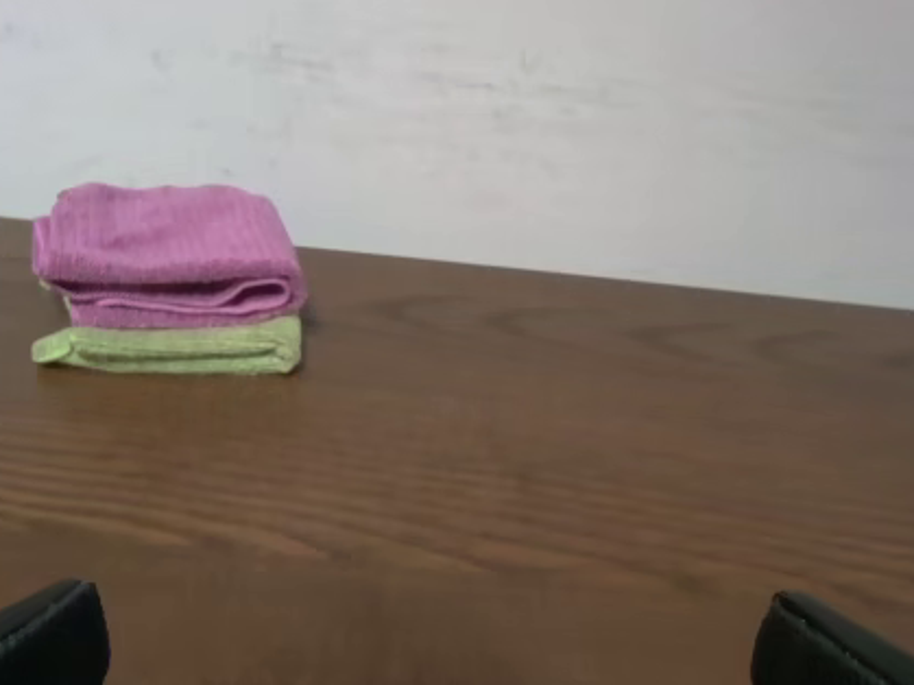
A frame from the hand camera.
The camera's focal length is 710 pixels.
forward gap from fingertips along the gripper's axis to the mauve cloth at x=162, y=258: 33.5 cm
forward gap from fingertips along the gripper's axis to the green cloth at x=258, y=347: 32.4 cm
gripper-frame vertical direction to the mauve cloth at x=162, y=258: down
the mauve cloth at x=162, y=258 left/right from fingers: left: 15.6 cm
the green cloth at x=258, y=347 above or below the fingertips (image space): above
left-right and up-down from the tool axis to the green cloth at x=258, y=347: left: 10.2 cm, then down: 10.5 cm
